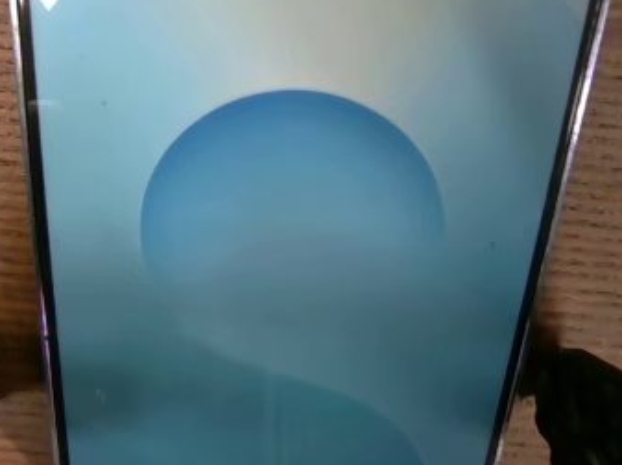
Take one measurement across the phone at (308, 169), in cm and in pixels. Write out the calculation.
Physical size ≈ 7.8 cm
Endpoints: (28, 169), (565, 169)
Size in the image = 565 - 28 = 537 px
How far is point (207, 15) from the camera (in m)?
0.078
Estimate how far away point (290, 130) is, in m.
0.083
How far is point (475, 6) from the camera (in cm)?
7.9
